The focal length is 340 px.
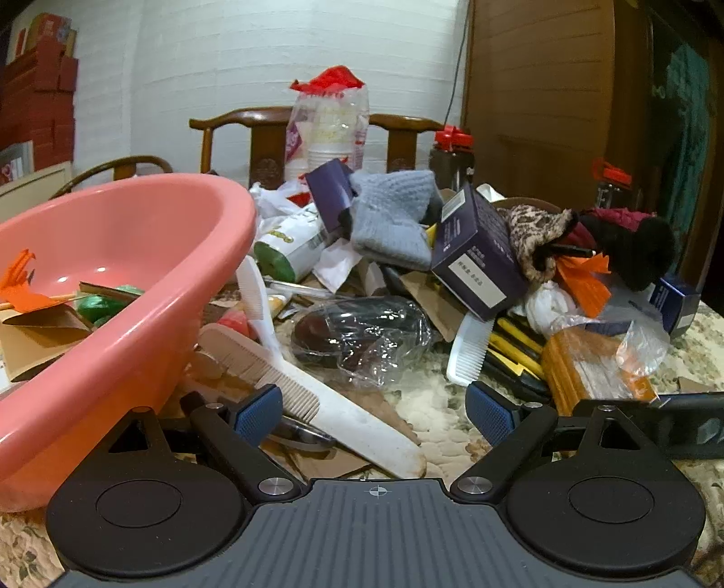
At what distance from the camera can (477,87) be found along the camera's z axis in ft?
3.695

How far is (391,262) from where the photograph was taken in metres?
0.235

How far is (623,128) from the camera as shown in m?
0.560

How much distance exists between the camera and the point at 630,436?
0.216ft

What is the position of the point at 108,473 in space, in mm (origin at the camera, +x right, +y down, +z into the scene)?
(-59, 37, 50)

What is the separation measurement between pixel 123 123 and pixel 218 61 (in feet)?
1.631

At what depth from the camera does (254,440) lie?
0.109 metres

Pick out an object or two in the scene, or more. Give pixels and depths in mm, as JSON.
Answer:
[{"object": "pink plastic basin", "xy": [135, 272], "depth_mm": 254}, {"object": "dark purple box", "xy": [474, 267], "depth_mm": 213}]

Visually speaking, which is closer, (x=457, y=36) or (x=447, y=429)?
(x=447, y=429)

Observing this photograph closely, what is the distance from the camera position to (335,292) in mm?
281

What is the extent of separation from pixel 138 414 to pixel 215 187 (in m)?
0.178

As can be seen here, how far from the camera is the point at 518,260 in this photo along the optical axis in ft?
0.692

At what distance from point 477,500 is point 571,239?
0.290 metres

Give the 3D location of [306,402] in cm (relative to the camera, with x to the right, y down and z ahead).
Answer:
(-3.8, 5.3, 17.8)

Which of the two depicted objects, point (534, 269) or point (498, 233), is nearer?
point (534, 269)

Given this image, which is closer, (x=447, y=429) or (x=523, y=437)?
(x=523, y=437)

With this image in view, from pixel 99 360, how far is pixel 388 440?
0.140 m

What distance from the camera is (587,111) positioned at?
24.32 inches
